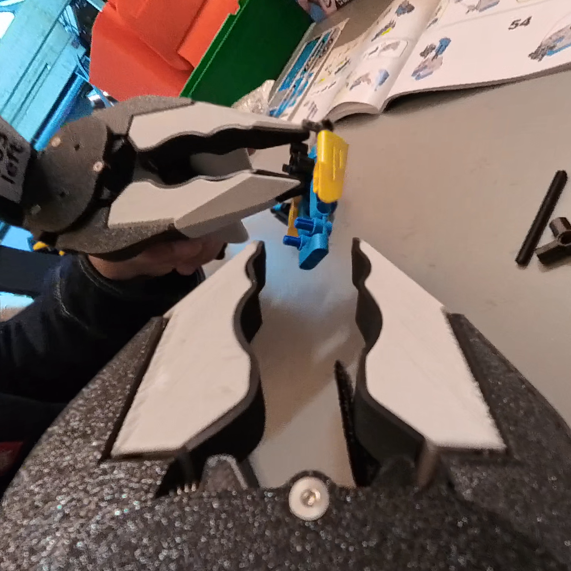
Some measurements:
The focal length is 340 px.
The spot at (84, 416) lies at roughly 2.8 in from the camera.
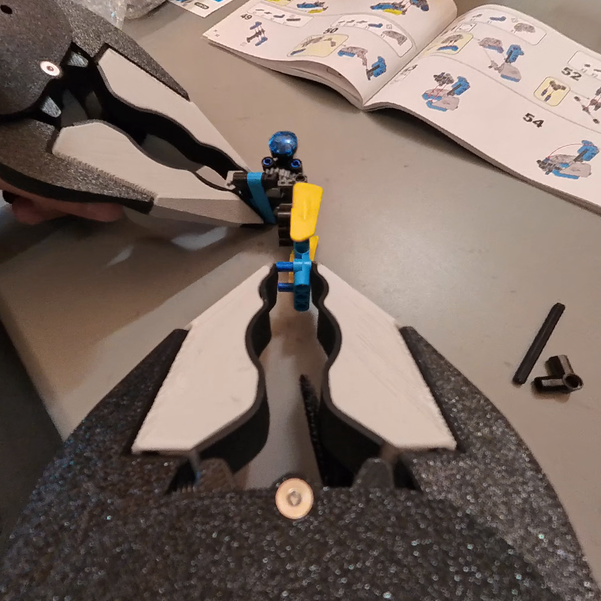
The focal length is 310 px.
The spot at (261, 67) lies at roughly 10.4 in from the camera.
